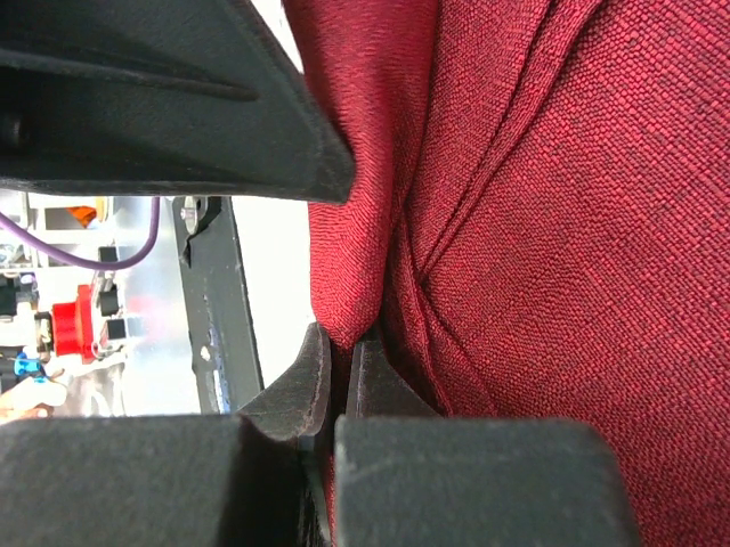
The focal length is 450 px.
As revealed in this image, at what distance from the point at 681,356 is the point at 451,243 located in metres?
0.061

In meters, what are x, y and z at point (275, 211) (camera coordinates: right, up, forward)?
(-0.046, 0.032, 0.222)

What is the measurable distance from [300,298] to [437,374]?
9.6 cm

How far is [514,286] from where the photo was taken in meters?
0.109

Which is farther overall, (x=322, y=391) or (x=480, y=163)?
(x=480, y=163)

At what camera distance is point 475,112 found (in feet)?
0.374

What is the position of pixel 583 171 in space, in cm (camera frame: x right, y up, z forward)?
(4.5, 2.2, 9.3)

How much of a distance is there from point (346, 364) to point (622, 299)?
61mm

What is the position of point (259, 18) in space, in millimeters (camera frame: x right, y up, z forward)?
(-22, 53, 92)

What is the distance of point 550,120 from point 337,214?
0.058 m

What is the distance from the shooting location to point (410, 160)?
0.129m

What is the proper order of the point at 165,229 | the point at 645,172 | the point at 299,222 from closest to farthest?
the point at 645,172, the point at 299,222, the point at 165,229

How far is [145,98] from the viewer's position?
0.303 ft

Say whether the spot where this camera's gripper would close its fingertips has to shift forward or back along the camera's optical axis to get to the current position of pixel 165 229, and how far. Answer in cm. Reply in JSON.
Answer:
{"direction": "forward", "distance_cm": 27.1}

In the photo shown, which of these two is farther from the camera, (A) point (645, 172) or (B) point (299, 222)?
(B) point (299, 222)

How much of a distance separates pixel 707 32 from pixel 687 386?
61 millimetres

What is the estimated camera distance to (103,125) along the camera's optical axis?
9.3 centimetres

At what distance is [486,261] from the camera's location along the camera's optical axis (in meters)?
0.116

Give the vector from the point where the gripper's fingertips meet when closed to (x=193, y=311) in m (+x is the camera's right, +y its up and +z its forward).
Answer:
(-0.133, -0.009, 0.206)

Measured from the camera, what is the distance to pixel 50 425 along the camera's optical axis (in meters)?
0.034

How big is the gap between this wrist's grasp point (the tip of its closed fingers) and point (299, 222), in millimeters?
73

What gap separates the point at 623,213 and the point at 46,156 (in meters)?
0.118

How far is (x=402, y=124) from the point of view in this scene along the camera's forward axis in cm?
12.5

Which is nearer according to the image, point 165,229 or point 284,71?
point 284,71

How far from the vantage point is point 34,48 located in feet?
0.258

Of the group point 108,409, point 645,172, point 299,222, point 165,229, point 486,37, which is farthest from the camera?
point 108,409

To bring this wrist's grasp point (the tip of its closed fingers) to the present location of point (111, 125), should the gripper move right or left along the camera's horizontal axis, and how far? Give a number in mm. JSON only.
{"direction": "left", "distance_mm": 48}
